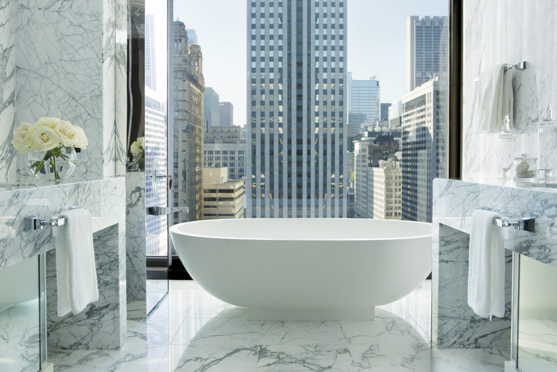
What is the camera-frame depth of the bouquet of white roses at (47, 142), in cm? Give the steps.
Edges: (13, 144), (87, 144)
Physical size across the view ≈ 35.2 cm
Size in the image = 87 − 13 = 74 px
Focal length ≈ 390 px
Distance from the camera = focal length × physical size ÷ size in the image = 390 × 35.2 ÷ 74 = 185.5 cm
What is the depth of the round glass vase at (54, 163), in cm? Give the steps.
Edges: (28, 165), (76, 162)
Physical size across the view ≈ 24.1 cm
Size in the image = √((76 − 28)² + (165 − 162)²) = 48 px
Distance from the camera = focal length × physical size ÷ size in the image = 390 × 24.1 ÷ 48 = 195.8 cm
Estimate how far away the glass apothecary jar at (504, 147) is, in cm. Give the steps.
Edges: (506, 115), (504, 179)
Physical size across the view ≈ 35.0 cm
Size in the image = √((506 − 504)² + (179 − 115)²) = 64 px
Distance from the camera = focal length × physical size ÷ size in the image = 390 × 35.0 ÷ 64 = 213.3 cm
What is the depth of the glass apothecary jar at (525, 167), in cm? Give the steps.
Edges: (525, 153), (525, 178)
Physical size across the view ≈ 12.0 cm
Size in the image = 178 − 153 = 25 px
Distance from the camera = focal length × physical size ÷ size in the image = 390 × 12.0 ÷ 25 = 187.2 cm
